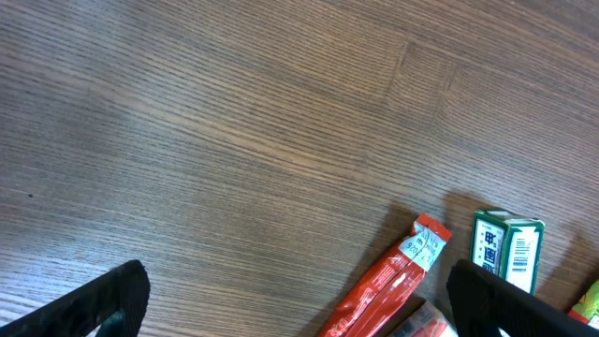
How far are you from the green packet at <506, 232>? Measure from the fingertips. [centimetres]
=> 15.7 cm.
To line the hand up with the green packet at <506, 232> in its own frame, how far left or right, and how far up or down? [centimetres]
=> 12.8 cm right, then 4.5 cm down.
